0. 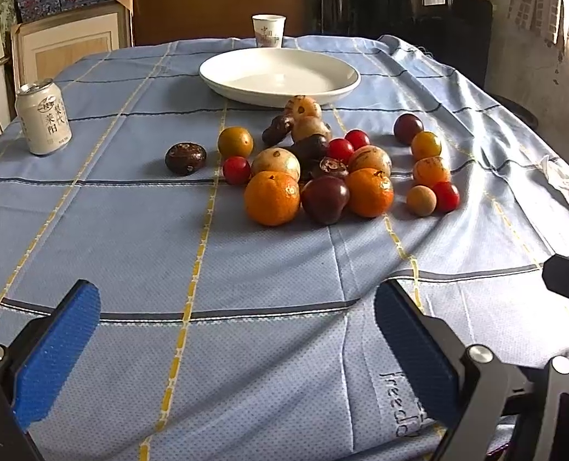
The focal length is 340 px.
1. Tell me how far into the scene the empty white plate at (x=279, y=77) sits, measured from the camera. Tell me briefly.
Maybe 53.9 cm.
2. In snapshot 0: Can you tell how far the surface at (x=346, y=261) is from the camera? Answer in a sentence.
That's 25.1 cm.
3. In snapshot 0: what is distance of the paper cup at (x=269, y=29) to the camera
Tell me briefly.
Roughly 62.3 cm.
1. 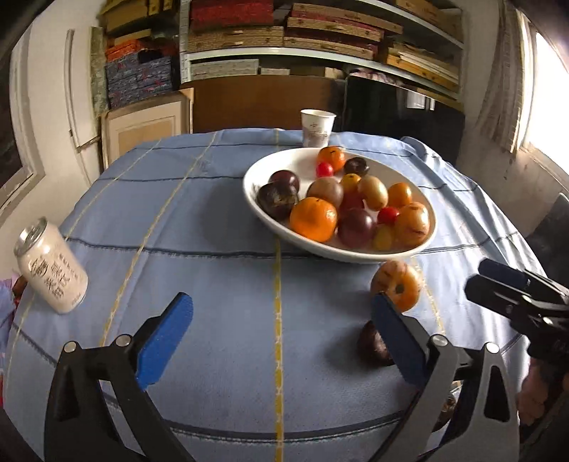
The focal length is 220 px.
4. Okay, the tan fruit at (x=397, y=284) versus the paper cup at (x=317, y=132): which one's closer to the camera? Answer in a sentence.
The tan fruit sits closer.
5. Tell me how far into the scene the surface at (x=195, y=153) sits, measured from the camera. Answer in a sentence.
I'd estimate 42.0 cm.
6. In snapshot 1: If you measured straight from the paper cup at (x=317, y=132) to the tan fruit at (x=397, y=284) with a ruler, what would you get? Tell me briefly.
About 36.1 cm, straight-line.
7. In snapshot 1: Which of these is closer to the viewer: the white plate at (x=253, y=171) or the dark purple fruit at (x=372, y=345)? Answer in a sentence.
The dark purple fruit is the nearer one.
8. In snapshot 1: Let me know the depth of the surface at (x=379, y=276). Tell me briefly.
About 16.7 cm from the camera.
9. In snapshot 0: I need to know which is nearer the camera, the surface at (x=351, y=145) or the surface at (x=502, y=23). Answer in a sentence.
That's the surface at (x=351, y=145).
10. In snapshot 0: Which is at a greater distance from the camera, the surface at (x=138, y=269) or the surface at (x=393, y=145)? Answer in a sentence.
It's the surface at (x=393, y=145).
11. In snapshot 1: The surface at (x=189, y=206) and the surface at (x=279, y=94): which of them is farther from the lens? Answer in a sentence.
The farther one is the surface at (x=279, y=94).
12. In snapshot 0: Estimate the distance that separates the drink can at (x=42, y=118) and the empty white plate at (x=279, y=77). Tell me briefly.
Roughly 38.7 cm in a straight line.
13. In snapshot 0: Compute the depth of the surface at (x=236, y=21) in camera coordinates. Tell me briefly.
Depth: 128.9 cm.
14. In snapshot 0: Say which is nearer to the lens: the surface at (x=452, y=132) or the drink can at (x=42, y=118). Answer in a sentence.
The drink can at (x=42, y=118) is closer to the camera.
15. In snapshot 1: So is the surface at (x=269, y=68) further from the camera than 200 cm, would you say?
no
